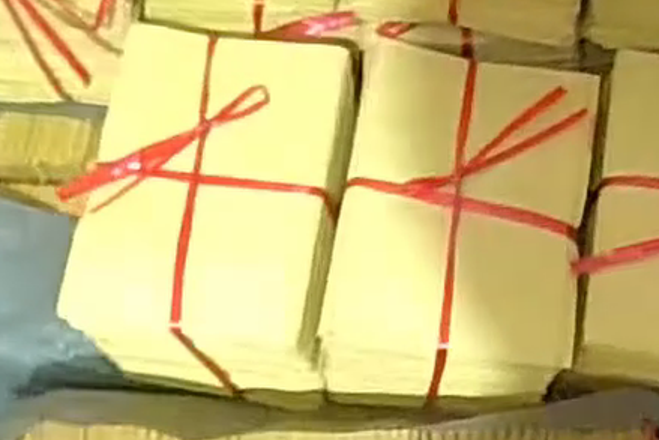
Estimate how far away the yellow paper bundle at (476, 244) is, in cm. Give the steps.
Opposite edges: (443, 51), (443, 404)
Real size ≈ 19.1 cm
Apparent size = 404 - 51 = 353 px
Focal length ≈ 1010 px
Distance from the camera = focal length * real size / apparent size = 1010 * 19.1 / 353 = 54.6 cm
